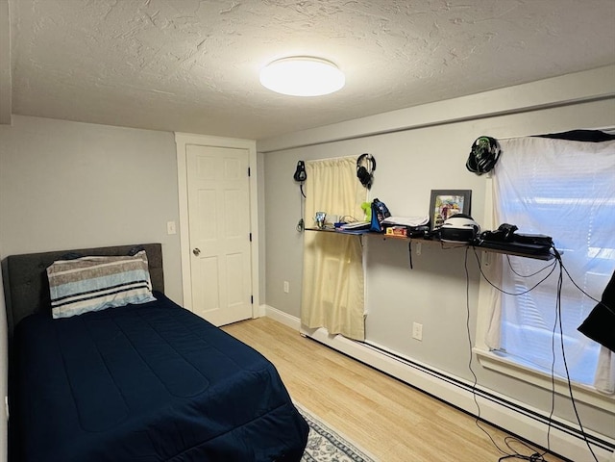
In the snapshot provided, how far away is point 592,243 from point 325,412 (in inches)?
76.7

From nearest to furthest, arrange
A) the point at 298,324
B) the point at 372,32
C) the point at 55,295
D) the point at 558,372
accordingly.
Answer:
the point at 372,32
the point at 558,372
the point at 55,295
the point at 298,324

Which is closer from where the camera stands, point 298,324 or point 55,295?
point 55,295

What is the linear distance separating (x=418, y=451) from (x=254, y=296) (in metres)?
2.55

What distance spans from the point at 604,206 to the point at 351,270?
182 centimetres

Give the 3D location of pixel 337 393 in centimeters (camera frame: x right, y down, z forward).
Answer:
(24, 126, 260)

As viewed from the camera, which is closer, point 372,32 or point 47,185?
point 372,32

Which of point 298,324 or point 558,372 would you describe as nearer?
point 558,372

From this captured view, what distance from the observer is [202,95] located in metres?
2.10

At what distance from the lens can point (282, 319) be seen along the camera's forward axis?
399cm

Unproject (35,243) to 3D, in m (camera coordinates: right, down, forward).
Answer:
(-2.20, 0.10, 2.70)

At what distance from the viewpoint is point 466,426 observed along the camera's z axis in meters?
2.21

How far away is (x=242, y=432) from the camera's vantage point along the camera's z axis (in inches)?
65.1

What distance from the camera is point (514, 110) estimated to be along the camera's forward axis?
199 centimetres

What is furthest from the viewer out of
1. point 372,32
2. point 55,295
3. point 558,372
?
point 55,295

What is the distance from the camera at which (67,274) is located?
2574mm

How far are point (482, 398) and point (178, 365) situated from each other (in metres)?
1.98

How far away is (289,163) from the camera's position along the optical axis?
12.2 ft

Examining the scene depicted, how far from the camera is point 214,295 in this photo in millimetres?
3785

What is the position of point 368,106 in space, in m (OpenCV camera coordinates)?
(0.44, -0.90, 2.42)

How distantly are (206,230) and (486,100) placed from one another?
284 centimetres

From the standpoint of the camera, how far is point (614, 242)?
173cm

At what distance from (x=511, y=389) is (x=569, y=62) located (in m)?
1.92
